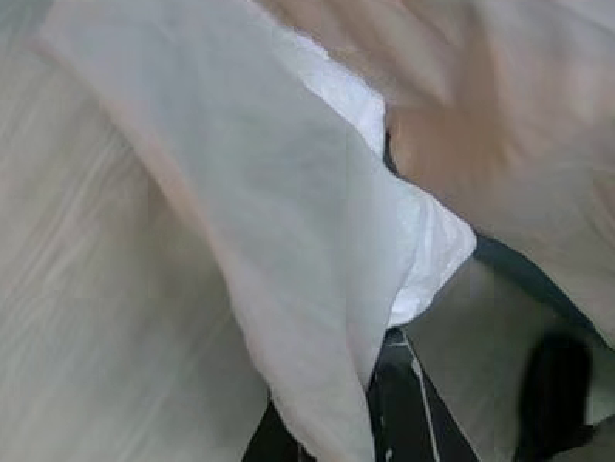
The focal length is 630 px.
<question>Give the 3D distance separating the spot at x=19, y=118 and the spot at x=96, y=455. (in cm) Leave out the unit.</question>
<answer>35.5</answer>
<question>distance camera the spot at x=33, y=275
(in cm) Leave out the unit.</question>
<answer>63.8</answer>
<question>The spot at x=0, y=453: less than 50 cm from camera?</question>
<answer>No.</answer>
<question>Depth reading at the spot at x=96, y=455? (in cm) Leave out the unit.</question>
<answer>64.4</answer>
